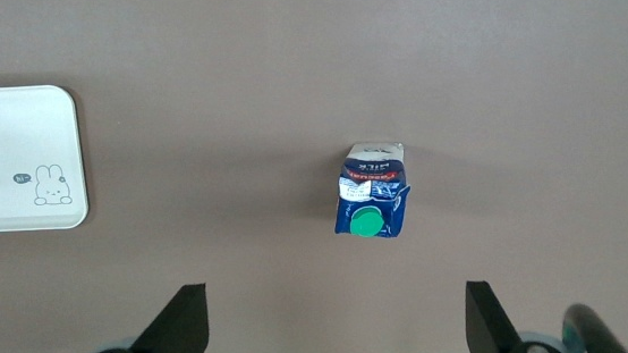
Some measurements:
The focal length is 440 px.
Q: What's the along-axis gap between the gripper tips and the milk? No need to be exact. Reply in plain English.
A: About 28 cm.
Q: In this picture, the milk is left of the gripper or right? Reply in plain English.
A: Right.
